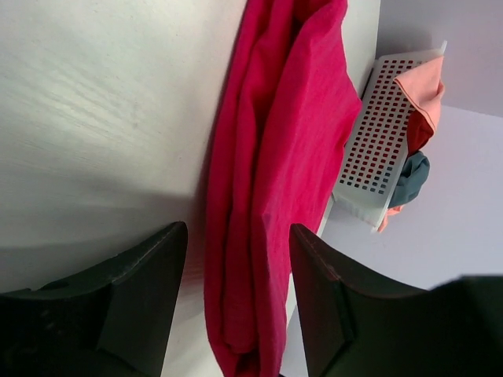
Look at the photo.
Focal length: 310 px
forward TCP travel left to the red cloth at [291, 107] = 3.4 cm
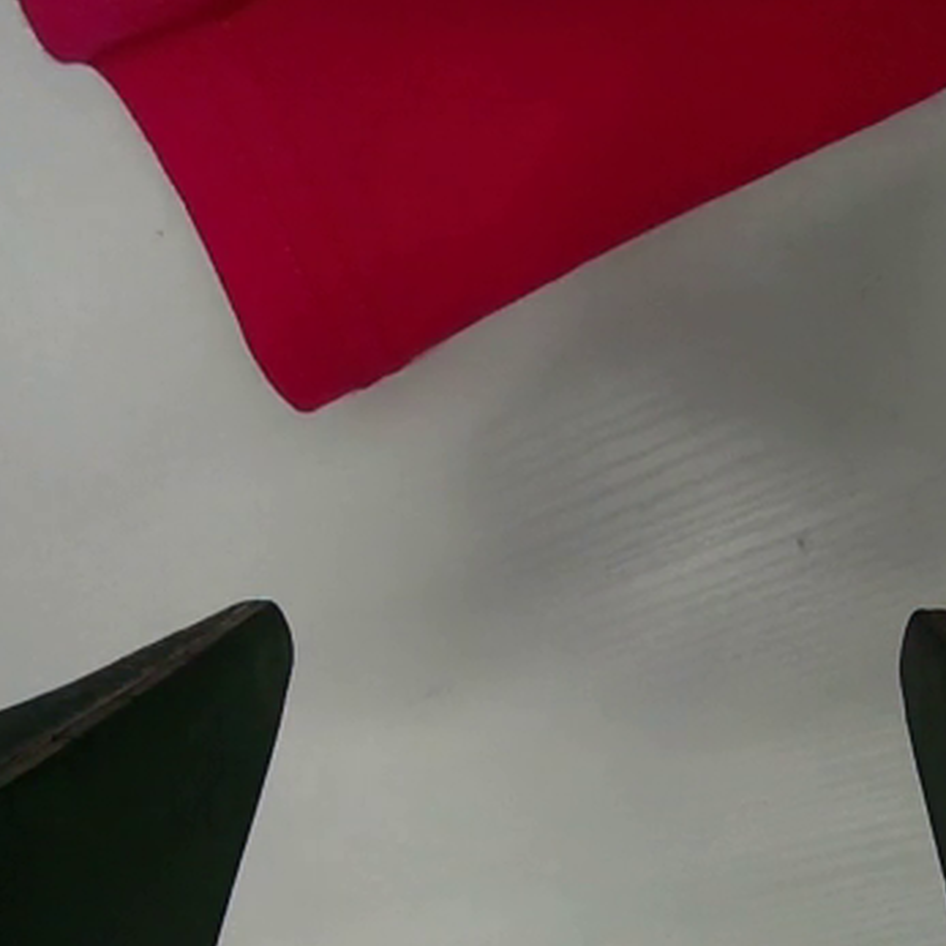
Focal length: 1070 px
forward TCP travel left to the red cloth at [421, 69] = 7.5 cm
